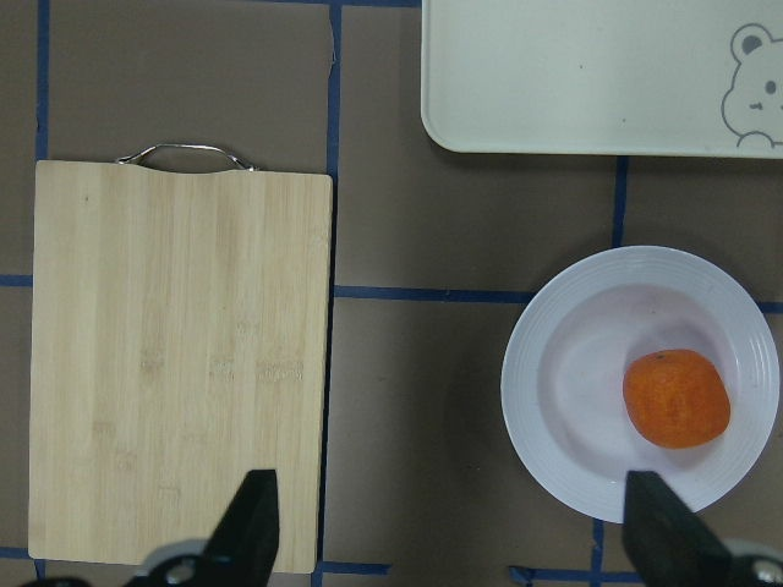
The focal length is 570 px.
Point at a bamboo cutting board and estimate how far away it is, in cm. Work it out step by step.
Pixel: (171, 368)
Edge pixels: (167, 542), (185, 173)
Size in pixels = sqrt((185 - 167)**2 + (542 - 173)**2) = 369 px
Physical size ~ 30.9 cm
Depth = focal length * physical size / size in pixels = 570 * 30.9 / 369 = 47.7 cm
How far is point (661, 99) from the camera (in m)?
0.467
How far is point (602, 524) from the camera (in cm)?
48.9
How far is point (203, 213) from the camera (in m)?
0.465
